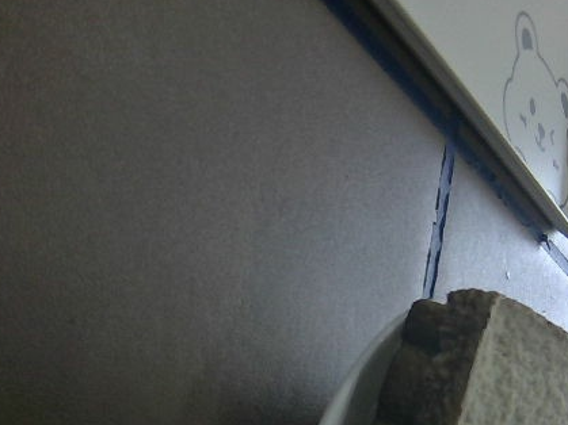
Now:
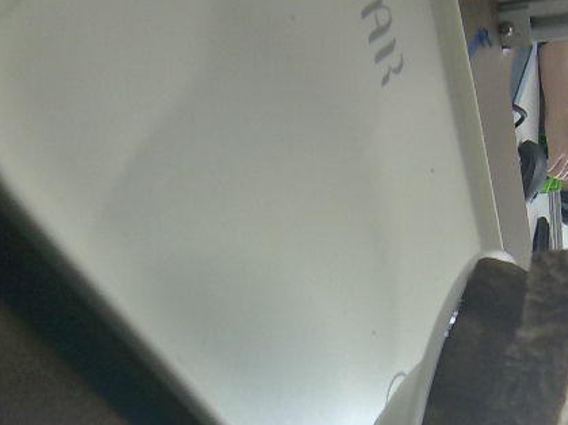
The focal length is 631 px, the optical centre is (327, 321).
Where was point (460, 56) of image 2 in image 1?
out of view
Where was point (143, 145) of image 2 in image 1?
out of view
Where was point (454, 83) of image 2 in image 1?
out of view
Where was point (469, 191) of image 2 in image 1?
out of view
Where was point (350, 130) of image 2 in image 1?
out of view
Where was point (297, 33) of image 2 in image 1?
out of view
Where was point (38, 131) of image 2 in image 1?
out of view
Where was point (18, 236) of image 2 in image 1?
out of view
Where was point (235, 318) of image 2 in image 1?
out of view
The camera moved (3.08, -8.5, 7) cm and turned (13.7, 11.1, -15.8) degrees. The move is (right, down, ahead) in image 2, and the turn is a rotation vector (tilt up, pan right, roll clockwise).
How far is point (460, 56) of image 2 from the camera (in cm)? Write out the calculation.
Match in image 1: out of view, so can't triangulate
Depth by eye ≈ 35.8 cm
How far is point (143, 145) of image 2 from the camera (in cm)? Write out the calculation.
Match in image 1: out of view, so can't triangulate
Depth by eye ≈ 16.1 cm
